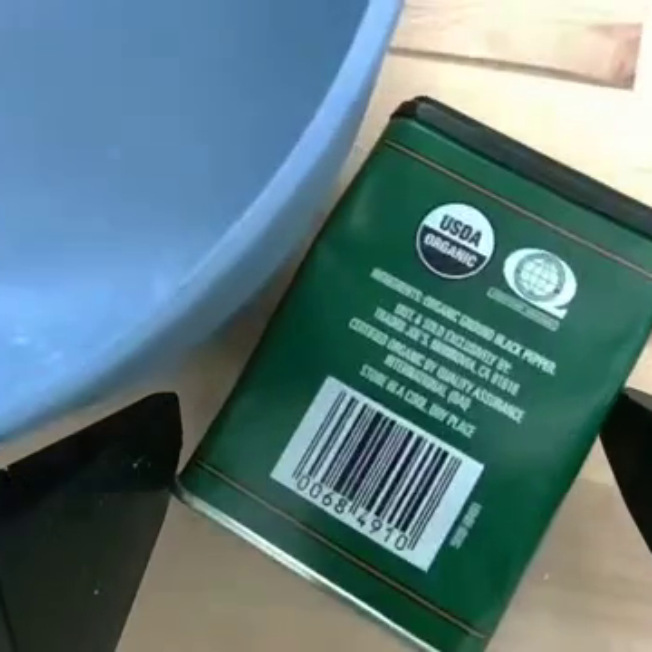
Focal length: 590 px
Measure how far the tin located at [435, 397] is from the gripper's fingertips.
1.5 centimetres.
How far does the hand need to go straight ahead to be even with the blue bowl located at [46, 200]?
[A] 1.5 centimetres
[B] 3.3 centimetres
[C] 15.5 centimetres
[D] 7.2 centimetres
[B] 3.3 centimetres
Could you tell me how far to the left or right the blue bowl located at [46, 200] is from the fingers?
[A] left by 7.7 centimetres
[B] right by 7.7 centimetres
[A] left by 7.7 centimetres
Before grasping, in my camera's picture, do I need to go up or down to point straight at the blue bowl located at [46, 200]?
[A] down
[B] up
[B] up
